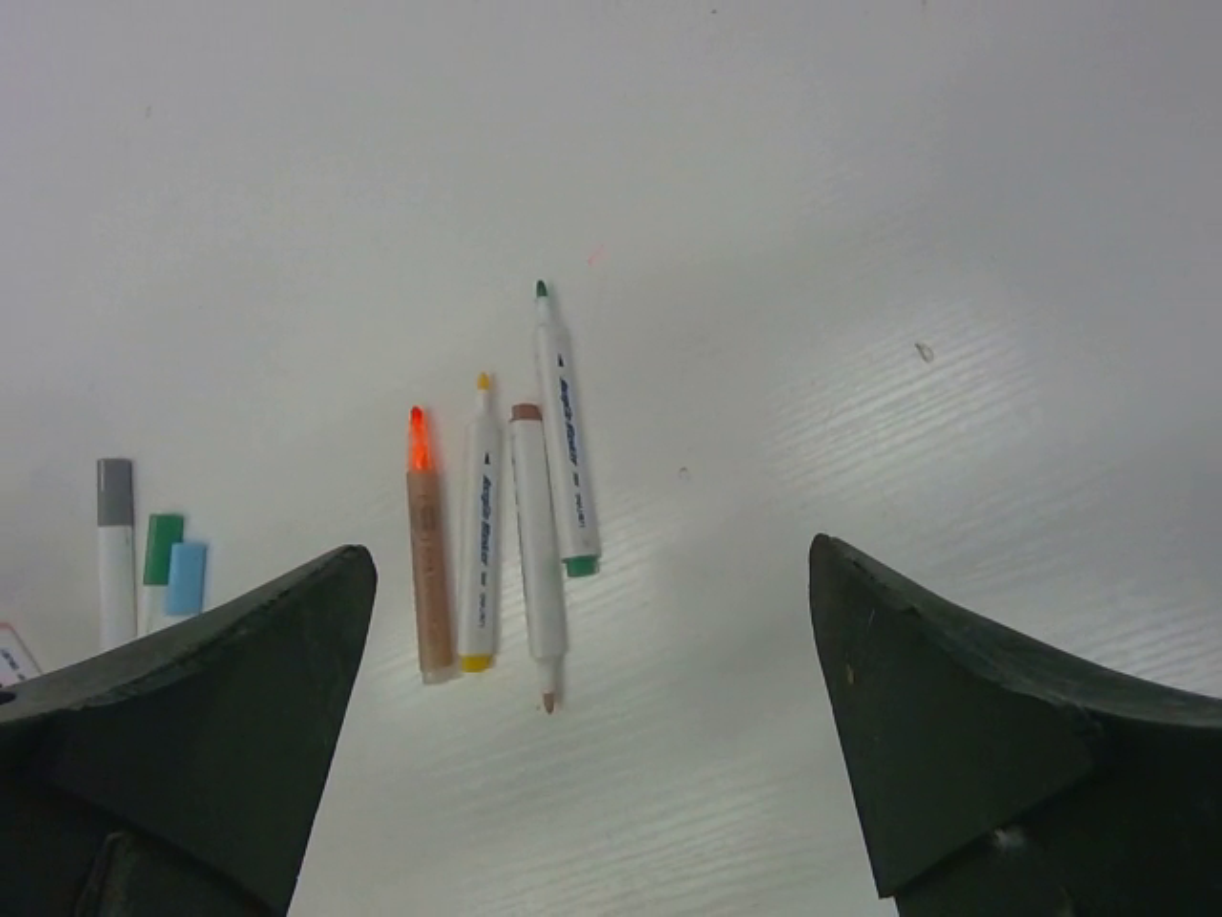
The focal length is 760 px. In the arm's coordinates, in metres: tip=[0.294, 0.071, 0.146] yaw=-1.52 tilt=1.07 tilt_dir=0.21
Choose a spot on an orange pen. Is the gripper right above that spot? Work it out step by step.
Orange pen: at (434, 640)
Spot straight below the gripper: (698, 575)
Offset right in the picture ≈ -0.099 m
Offset up in the picture ≈ -0.023 m
Picture right, in the arm's axes = (cos(yaw), sin(yaw)) = (cos(-1.52), sin(-1.52)) = (0.051, -0.999)
Picture up, in the arm's axes = (-sin(yaw), cos(yaw)) = (0.999, 0.051)
Move = offset right * picture right + offset up * picture up = -0.099 * (0.051, -0.999) + (-0.023) * (0.999, 0.051) = (-0.028, 0.098) m
Goal = tip + move = (0.294, 0.071) + (-0.028, 0.098) = (0.266, 0.169) m
Length of the move = sqrt((-0.028)^2 + 0.098^2) = 0.102 m
Lined up (within 0.02 m)? 0.102 >= 0.02, so no
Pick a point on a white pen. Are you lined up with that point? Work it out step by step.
White pen: at (537, 530)
Spot straight below the gripper: (698, 575)
Offset right in the picture ≈ -0.059 m
Offset up in the picture ≈ 0.018 m
Picture right, in the arm's axes = (cos(yaw), sin(yaw)) = (cos(-1.52), sin(-1.52)) = (0.051, -0.999)
Picture up, in the arm's axes = (-sin(yaw), cos(yaw)) = (0.999, 0.051)
Move = offset right * picture right + offset up * picture up = -0.059 * (0.051, -0.999) + 0.018 * (0.999, 0.051) = (0.015, 0.060) m
Goal = tip + move = (0.294, 0.071) + (0.015, 0.060) = (0.309, 0.131) m
Length of the move = sqrt(0.015^2 + 0.060^2) = 0.062 m
Lined up (within 0.02 m)? 0.062 >= 0.02, so no
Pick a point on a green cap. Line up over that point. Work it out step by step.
Green cap: at (163, 524)
Spot straight below the gripper: (698, 575)
Offset right in the picture ≈ -0.227 m
Offset up in the picture ≈ 0.025 m
Picture right, in the arm's axes = (cos(yaw), sin(yaw)) = (cos(-1.52), sin(-1.52)) = (0.051, -0.999)
Picture up, in the arm's axes = (-sin(yaw), cos(yaw)) = (0.999, 0.051)
Move = offset right * picture right + offset up * picture up = -0.227 * (0.051, -0.999) + 0.025 * (0.999, 0.051) = (0.013, 0.228) m
Goal = tip + move = (0.294, 0.071) + (0.013, 0.228) = (0.307, 0.299) m
Length of the move = sqrt(0.013^2 + 0.228^2) = 0.228 m
Already lined up (within 0.02 m)? 0.228 >= 0.02, so no
